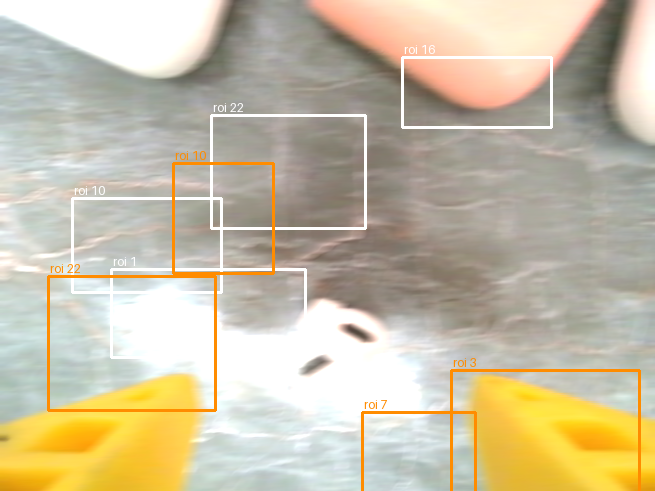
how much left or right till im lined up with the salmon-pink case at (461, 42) right: 0.025 meters
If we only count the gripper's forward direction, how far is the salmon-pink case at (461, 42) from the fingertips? 0.018 meters
